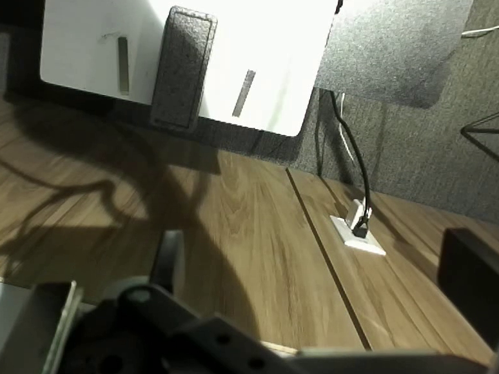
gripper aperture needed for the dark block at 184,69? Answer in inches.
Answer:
roughly 1.9 in
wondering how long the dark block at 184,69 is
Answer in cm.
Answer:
12.2 cm.
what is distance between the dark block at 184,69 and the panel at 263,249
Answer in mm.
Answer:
Looks like 359 mm.
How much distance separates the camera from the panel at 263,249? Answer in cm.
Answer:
Maybe 75.2 cm.
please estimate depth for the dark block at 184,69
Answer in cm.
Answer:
Its depth is about 48.0 cm.
